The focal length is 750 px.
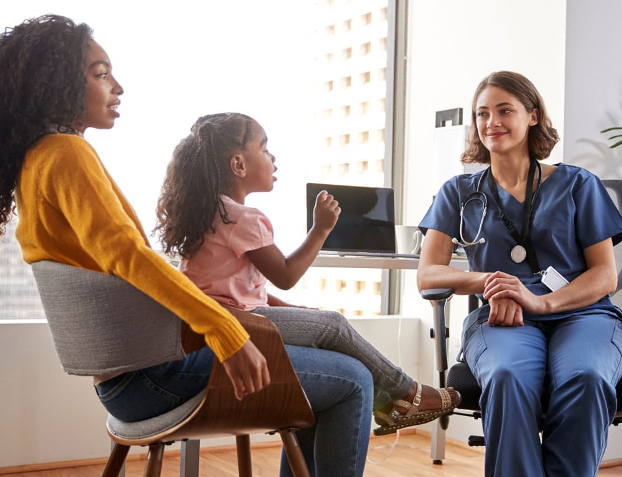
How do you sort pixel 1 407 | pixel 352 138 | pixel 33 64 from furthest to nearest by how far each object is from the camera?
1. pixel 352 138
2. pixel 1 407
3. pixel 33 64

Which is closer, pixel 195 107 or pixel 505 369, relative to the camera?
pixel 505 369

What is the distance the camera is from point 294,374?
54.2 inches

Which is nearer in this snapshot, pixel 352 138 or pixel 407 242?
pixel 407 242

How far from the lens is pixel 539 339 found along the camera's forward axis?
5.85 feet

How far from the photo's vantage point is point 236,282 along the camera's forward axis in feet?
5.28

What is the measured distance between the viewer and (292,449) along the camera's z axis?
1.46m

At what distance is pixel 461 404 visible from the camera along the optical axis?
1.81 meters

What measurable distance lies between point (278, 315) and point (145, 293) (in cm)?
41

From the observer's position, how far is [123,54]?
3004 mm

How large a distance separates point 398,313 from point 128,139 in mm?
1610

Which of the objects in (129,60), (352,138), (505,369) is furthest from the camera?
(352,138)

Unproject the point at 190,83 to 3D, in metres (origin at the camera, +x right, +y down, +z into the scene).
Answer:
(-0.51, -0.66, 3.18)

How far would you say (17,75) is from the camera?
1321 mm

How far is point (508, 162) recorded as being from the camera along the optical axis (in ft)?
6.78

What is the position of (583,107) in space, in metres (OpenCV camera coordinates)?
(1.06, -0.51, 2.92)

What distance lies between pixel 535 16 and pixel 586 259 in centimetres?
146

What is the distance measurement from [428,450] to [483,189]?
156cm

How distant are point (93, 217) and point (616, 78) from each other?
2401 millimetres

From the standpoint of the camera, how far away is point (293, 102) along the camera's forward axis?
350 cm

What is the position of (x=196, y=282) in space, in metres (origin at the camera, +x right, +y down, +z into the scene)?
(-0.25, 0.10, 1.61)

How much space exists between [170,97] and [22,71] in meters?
1.82

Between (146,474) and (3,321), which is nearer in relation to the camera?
(146,474)
